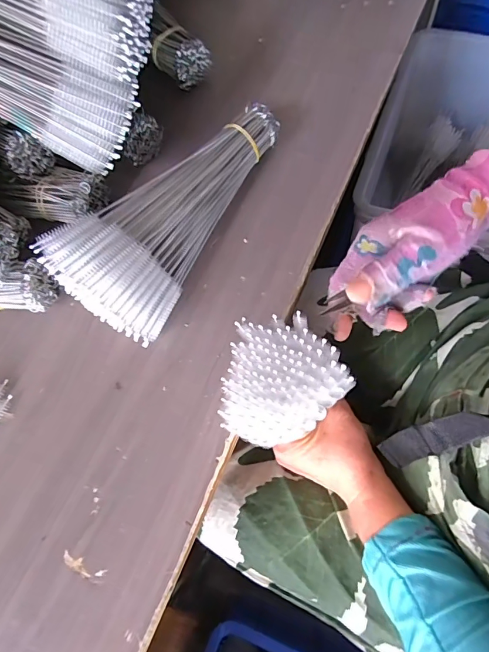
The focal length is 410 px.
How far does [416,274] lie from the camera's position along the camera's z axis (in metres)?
0.269

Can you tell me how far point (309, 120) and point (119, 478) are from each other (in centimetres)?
39.5

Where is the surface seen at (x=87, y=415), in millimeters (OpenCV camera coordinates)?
(-128, 73, 332)

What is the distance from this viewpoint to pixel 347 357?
411 millimetres

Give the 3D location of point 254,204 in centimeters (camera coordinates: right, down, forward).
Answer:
(1.0, -12.0, 40.3)

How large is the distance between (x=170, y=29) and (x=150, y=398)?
401 millimetres

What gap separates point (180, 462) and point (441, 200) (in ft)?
0.868

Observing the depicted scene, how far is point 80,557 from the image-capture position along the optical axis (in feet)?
0.967

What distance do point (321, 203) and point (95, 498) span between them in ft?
1.074

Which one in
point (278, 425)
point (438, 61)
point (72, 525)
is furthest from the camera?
point (438, 61)

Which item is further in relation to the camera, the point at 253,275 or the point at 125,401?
the point at 253,275

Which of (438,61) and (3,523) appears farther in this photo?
(438,61)

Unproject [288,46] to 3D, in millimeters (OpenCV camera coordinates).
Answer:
(53, -336, 488)

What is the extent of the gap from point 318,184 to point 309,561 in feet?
1.154

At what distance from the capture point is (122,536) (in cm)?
29.9

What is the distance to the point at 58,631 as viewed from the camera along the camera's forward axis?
0.278 metres

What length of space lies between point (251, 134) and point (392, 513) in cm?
35.8

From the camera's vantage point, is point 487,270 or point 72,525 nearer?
point 72,525

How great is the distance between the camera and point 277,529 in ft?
1.188

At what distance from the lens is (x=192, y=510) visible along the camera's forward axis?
0.994 ft

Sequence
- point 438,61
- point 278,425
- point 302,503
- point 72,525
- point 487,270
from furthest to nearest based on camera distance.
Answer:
point 438,61 → point 487,270 → point 302,503 → point 72,525 → point 278,425

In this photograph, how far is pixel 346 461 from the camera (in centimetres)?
32.8

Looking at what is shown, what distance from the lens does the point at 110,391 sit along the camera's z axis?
33.9 cm
